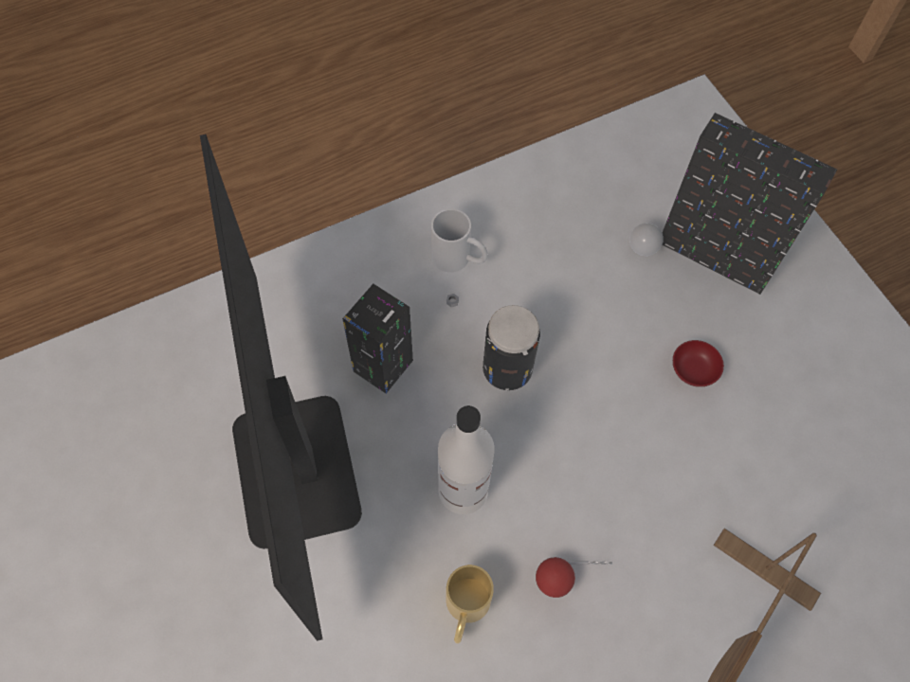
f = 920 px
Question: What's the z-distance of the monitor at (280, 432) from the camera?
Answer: It's 1.20 metres away.

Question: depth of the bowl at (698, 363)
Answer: I'd estimate 1.50 metres.

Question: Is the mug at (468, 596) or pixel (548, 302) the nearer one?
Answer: the mug at (468, 596)

